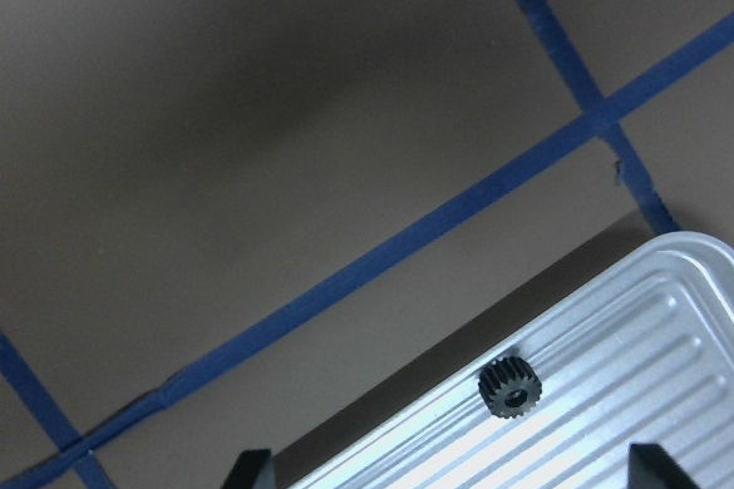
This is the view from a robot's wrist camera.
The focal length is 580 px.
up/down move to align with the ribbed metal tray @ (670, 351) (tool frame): up: 10mm
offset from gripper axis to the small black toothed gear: right: 26mm; up: 4mm
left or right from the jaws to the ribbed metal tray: right
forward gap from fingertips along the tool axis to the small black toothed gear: 52mm
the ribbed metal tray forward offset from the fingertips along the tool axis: 73mm
